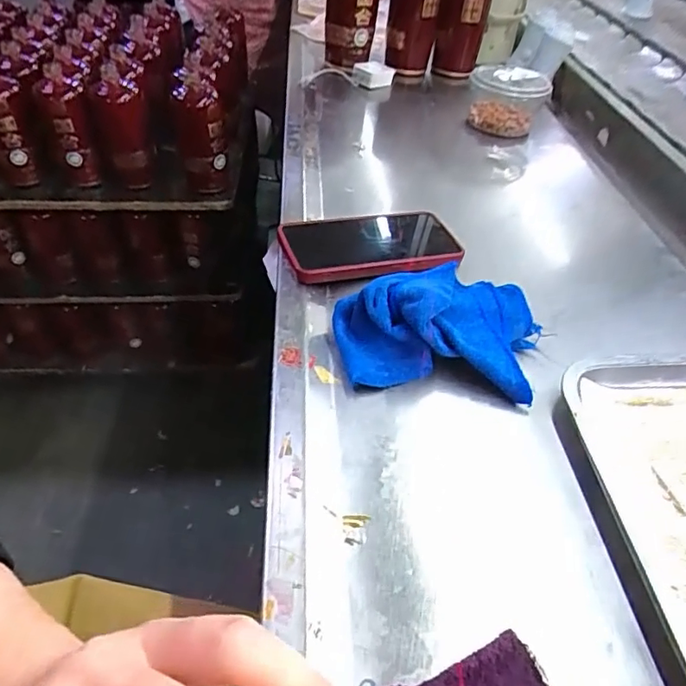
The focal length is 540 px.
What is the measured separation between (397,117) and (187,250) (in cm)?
46.2

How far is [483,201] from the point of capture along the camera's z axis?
0.955 metres

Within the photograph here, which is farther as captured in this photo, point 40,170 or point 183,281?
point 183,281

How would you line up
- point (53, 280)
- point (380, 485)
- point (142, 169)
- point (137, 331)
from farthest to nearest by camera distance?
point (137, 331) > point (53, 280) > point (142, 169) > point (380, 485)

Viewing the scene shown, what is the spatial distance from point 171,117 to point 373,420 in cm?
72.0

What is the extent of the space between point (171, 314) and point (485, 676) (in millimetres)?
1017

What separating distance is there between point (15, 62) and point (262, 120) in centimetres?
98.7

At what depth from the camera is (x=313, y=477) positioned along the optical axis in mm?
336

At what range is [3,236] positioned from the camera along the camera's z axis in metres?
1.007

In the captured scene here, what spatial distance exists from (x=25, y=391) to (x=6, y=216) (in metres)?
0.411

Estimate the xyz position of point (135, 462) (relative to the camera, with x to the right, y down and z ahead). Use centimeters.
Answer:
(-45.7, 26.3, 118.2)

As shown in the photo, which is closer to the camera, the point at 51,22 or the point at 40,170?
the point at 40,170

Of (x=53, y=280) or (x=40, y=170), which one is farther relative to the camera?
(x=53, y=280)

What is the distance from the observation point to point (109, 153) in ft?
2.945

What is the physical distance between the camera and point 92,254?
1047 millimetres

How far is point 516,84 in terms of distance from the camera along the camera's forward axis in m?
0.804

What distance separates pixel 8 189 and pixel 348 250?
2.396 ft

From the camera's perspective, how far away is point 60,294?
1.074 m

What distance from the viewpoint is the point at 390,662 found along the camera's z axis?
267 millimetres

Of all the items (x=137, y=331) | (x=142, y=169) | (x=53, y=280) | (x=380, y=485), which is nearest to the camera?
(x=380, y=485)

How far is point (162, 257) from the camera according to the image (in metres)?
1.054

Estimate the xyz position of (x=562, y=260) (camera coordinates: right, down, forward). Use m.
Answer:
(0.427, -0.160, 1.044)

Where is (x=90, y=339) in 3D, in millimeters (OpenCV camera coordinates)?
(-556, -7, 1182)
